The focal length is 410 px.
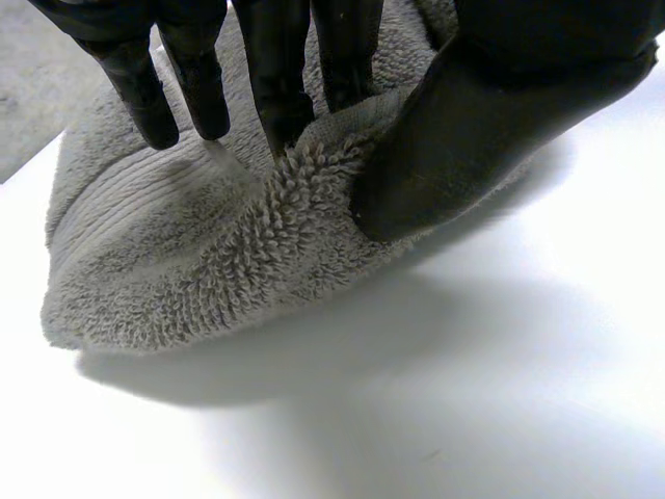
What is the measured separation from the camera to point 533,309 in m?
0.153

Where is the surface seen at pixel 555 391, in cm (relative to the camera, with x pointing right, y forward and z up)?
(7.4, 13.6, -4.6)

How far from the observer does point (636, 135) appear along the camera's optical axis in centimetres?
18.2

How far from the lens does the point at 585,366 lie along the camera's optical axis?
0.450ft

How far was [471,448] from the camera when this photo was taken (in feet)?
0.437

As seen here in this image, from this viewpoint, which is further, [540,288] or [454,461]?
[540,288]

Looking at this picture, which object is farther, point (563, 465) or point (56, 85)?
point (56, 85)

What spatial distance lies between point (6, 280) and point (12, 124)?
1.423 feet

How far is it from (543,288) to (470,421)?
5.9 cm

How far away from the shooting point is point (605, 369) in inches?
5.31

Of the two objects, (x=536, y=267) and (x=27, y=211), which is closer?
(x=536, y=267)

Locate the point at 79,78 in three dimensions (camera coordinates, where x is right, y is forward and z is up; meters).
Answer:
(-0.433, 0.689, 0.298)

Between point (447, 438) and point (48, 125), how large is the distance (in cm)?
75.7

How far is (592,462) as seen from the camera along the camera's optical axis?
12.1 centimetres

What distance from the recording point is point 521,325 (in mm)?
151

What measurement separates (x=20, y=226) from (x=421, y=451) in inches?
16.77

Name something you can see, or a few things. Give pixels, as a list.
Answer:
- ribbed band [126, 208]

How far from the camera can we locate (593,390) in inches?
5.22
